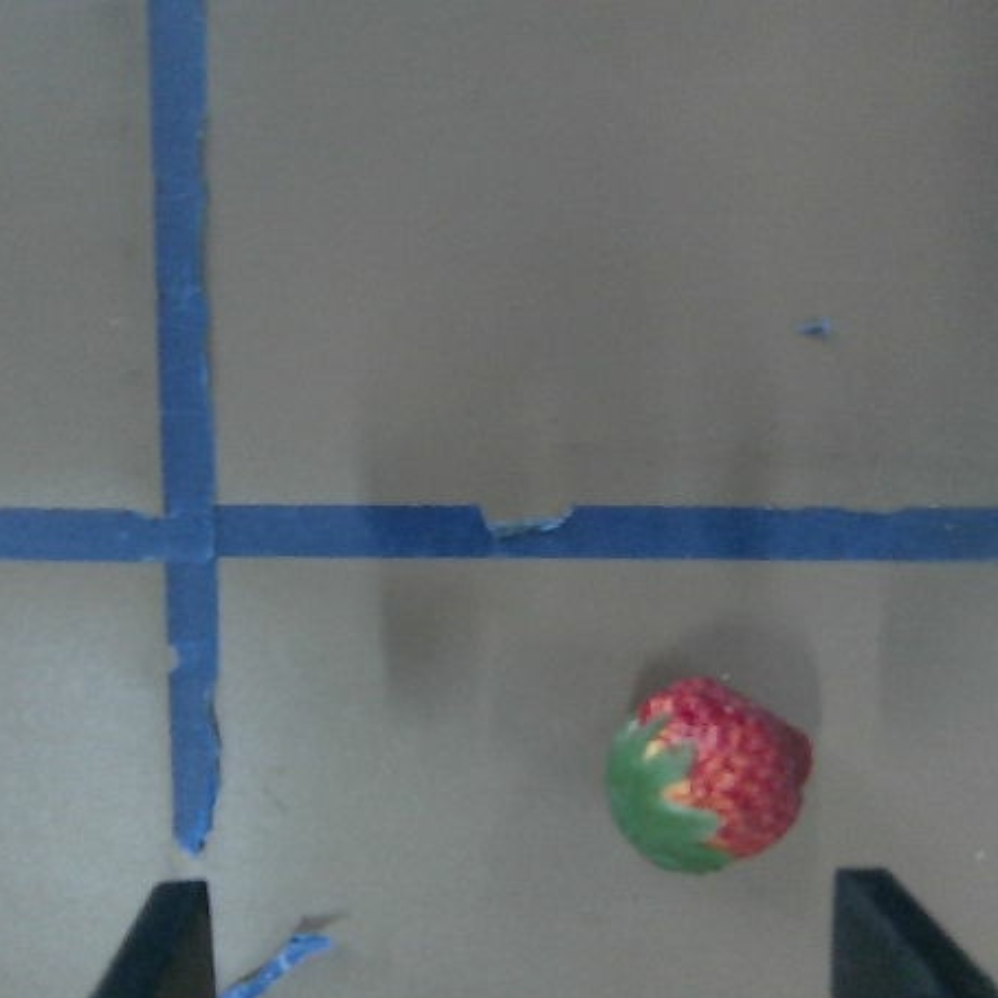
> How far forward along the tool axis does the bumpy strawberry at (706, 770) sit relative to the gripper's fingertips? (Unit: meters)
0.007 m
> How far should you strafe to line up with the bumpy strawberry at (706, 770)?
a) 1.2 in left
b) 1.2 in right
b
